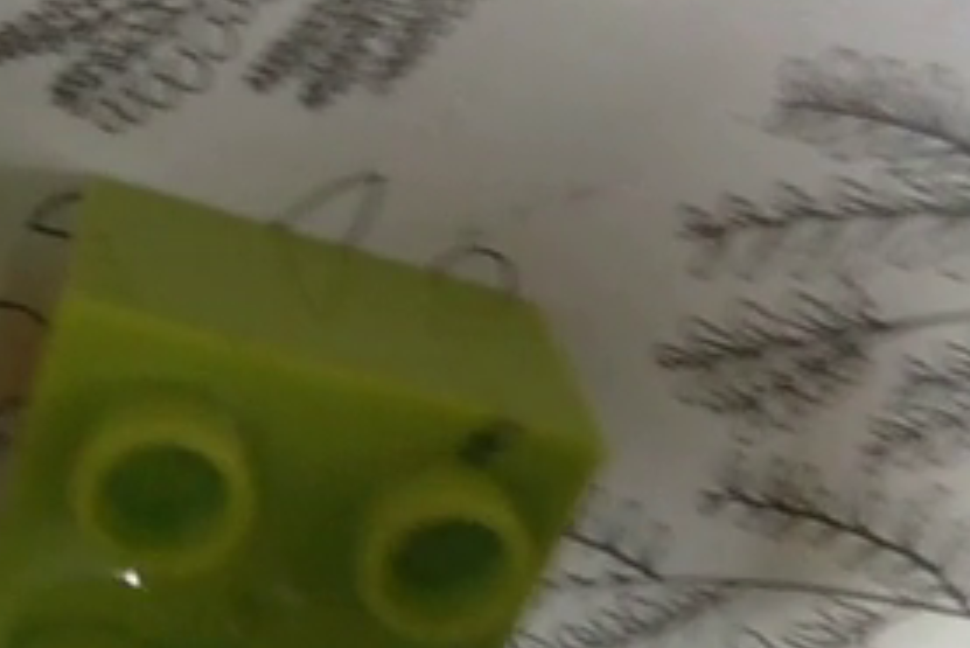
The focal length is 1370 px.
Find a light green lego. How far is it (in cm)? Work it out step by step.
Position in the image: (264, 520)
Opposite edges: (9, 461), (528, 607)
Apparent size = √((528 - 9)² + (607 - 461)²) = 539 px
Actual size ≈ 3.0 cm
Distance = focal length · actual size / apparent size = 1370 · 3.0 / 539 = 7.6 cm
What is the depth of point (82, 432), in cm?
7.2
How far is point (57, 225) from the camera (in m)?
0.088
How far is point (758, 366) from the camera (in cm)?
9.6
